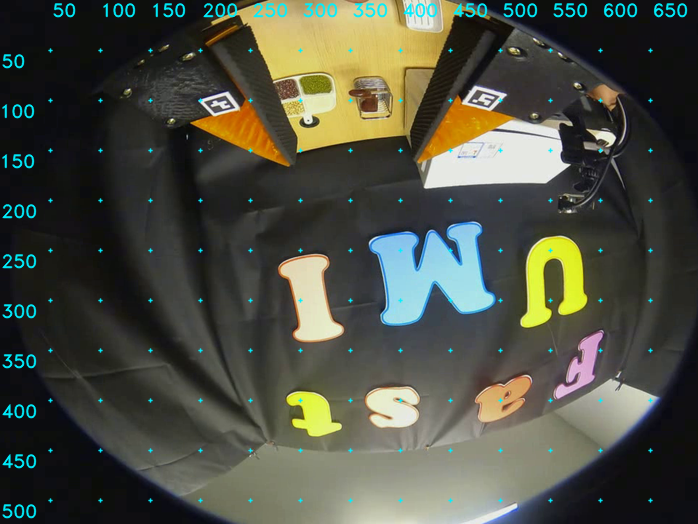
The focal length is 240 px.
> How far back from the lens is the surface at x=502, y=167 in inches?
16.3 inches.
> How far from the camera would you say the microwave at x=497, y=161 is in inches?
15.3 inches.
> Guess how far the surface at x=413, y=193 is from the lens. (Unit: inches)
25.3 inches.
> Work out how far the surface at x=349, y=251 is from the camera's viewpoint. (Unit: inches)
26.6 inches.
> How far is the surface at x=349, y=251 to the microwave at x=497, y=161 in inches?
19.1 inches.
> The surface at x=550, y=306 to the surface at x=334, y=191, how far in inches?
31.8 inches.
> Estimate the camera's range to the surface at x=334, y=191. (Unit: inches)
26.8 inches.
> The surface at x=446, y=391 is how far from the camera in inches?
23.0 inches.
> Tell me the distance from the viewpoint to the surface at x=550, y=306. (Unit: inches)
19.9 inches.
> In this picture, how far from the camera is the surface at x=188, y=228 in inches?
23.6 inches.
